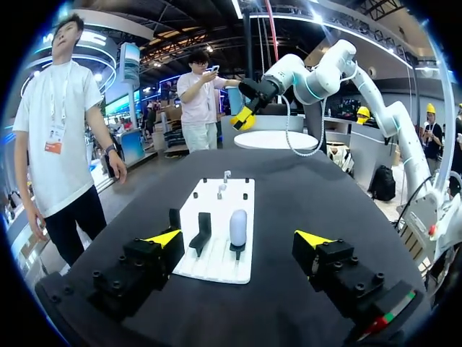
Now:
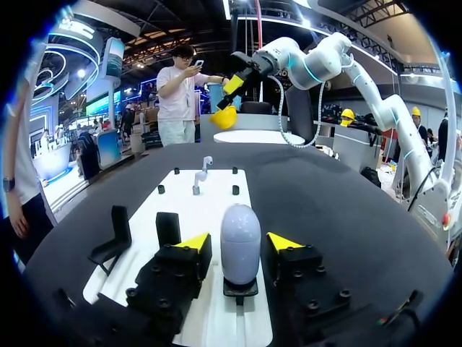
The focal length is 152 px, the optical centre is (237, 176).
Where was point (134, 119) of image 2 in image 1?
[156, 118]
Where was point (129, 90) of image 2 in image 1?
[148, 89]
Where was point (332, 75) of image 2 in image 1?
[330, 94]
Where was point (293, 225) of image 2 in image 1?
[278, 221]
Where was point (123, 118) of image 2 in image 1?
[145, 117]
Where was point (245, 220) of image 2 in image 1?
[240, 218]
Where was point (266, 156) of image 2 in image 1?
[275, 164]
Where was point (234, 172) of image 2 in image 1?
[247, 181]
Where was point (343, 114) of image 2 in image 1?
[359, 112]
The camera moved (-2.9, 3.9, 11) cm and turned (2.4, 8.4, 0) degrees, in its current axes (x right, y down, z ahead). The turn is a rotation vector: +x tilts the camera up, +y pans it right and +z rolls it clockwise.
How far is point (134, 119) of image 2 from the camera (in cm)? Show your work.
In image 1: (156, 118)
Lens distortion: too large to triangulate
Estimated depth ≈ 336.9 cm
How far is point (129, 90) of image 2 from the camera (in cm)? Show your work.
In image 1: (148, 89)
Lens distortion: too large to triangulate
Estimated depth ≈ 429.5 cm
